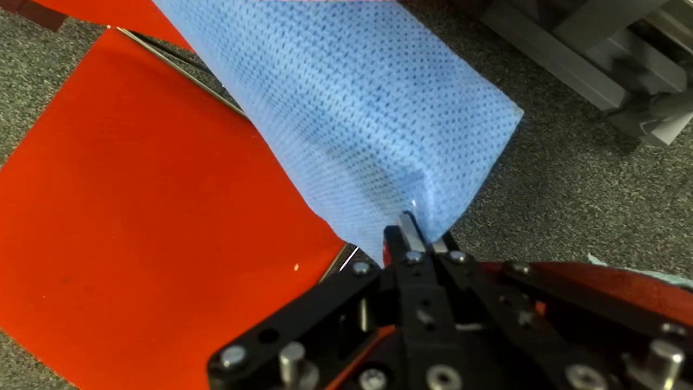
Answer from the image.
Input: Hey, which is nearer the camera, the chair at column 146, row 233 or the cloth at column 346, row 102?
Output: the cloth
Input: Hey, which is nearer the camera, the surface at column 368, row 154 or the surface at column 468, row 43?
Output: the surface at column 368, row 154
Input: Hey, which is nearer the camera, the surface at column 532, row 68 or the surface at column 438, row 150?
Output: the surface at column 438, row 150
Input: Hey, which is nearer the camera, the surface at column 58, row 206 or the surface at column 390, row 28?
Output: the surface at column 390, row 28
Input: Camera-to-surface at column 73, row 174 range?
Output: 0.488 m
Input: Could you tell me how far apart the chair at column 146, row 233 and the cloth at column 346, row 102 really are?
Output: 0.431 m
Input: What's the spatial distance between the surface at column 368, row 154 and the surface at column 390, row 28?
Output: 0.052 m
